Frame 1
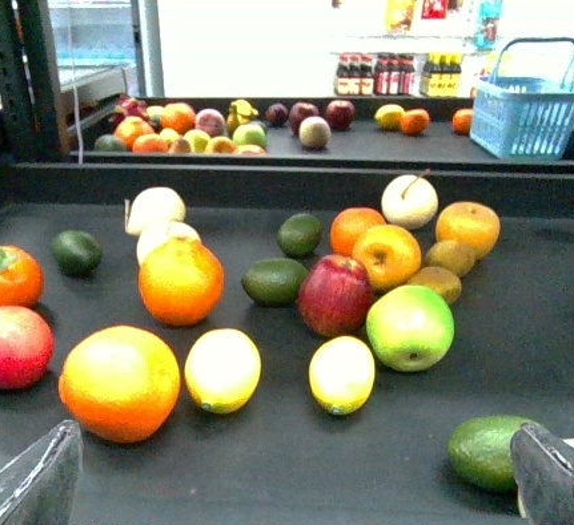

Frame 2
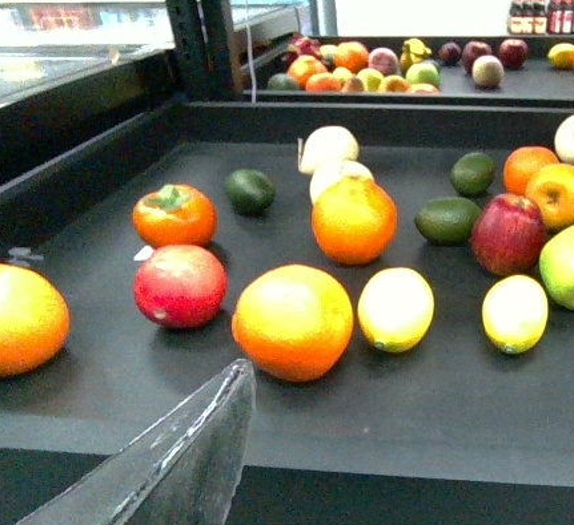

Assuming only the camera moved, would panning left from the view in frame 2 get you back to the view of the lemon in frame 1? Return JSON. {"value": "no"}
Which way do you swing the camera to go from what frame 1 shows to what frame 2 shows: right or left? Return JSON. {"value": "left"}
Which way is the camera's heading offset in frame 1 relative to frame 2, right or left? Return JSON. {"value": "right"}
